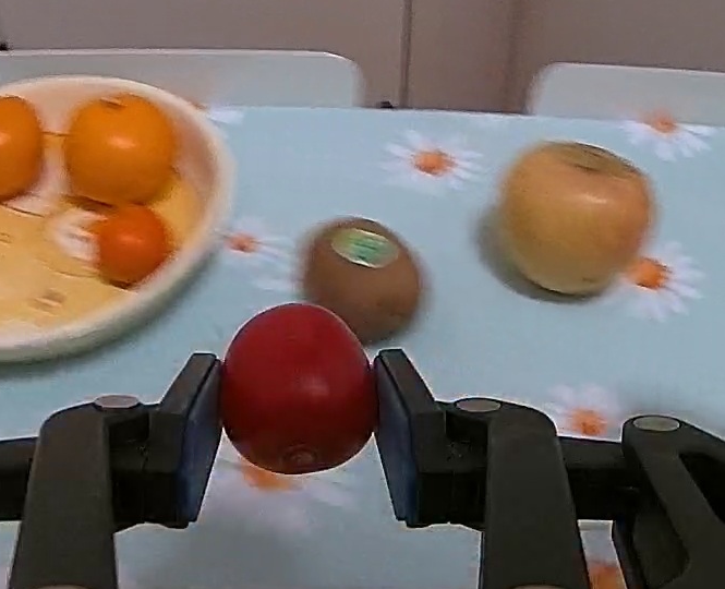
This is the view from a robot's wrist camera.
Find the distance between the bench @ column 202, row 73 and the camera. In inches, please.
18.2 in
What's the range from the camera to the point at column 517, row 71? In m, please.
1.408 m
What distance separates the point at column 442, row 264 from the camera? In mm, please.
398 mm
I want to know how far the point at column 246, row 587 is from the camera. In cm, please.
28.0 cm
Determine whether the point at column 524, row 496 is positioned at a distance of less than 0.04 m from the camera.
nope
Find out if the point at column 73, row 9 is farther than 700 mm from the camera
yep
